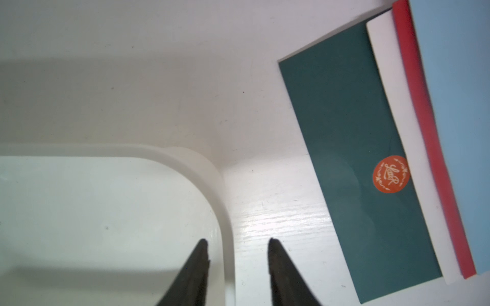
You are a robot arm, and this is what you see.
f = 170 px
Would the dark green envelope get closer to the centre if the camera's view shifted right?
yes
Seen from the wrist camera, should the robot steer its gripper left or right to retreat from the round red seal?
left
